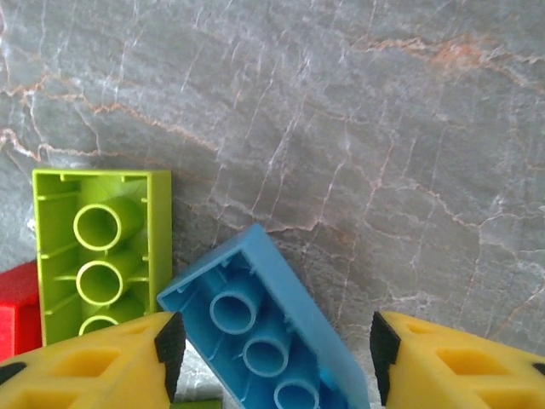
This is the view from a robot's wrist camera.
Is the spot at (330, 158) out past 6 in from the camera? no
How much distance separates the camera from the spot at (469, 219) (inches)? 4.6
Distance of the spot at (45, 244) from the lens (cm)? 9.0
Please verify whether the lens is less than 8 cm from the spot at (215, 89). no
